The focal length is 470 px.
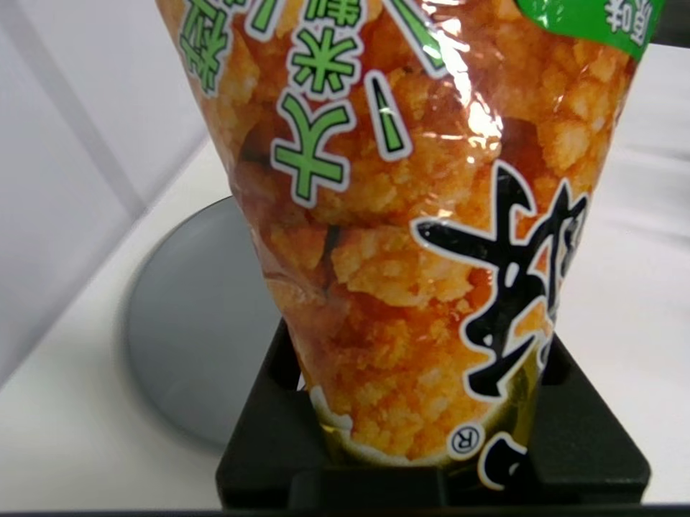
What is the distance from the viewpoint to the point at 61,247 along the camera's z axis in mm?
388

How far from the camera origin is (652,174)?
0.407 meters

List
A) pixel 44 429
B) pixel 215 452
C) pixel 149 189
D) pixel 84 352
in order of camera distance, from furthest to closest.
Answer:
pixel 149 189, pixel 84 352, pixel 44 429, pixel 215 452

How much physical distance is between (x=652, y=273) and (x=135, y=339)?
0.394 metres

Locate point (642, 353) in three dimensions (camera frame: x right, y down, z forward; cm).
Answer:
(20.9, 6.7, 31.2)

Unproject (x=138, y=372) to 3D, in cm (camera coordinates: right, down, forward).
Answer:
(-14.6, 8.1, 33.3)

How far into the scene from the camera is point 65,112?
362mm

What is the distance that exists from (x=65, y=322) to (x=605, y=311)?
1.384ft

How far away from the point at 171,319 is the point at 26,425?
11.9 centimetres

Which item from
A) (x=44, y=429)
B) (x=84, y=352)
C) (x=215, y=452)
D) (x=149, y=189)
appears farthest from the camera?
(x=149, y=189)

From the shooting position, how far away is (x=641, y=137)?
43.7cm

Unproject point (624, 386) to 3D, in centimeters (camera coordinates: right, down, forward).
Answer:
(18.8, 8.7, 30.0)

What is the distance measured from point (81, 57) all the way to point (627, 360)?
1.506 feet

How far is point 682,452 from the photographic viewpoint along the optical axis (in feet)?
0.899

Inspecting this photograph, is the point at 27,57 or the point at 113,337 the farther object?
the point at 113,337

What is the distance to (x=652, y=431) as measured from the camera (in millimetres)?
282

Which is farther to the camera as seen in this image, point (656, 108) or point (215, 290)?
point (656, 108)

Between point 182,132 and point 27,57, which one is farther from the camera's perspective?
point 182,132

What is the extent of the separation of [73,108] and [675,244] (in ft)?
1.606

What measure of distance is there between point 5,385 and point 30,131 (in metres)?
0.188

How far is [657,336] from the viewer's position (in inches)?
12.51

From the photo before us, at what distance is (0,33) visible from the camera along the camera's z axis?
0.307 m

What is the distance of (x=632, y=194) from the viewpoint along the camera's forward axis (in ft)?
1.297
